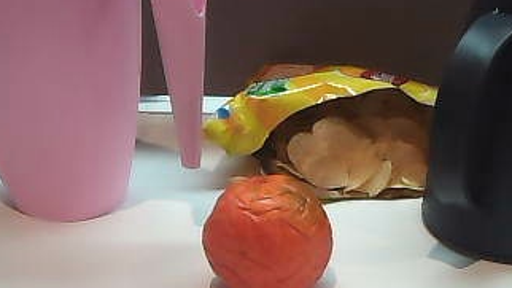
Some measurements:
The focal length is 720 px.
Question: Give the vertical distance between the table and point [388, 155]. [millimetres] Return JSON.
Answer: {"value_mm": 22}

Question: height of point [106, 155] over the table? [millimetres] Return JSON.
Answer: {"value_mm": 47}

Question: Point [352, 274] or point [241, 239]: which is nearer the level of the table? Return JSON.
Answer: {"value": "point [352, 274]"}

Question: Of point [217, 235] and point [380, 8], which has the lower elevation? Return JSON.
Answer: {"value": "point [217, 235]"}

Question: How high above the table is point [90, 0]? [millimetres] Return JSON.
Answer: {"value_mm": 153}

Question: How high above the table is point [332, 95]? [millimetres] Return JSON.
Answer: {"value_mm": 65}

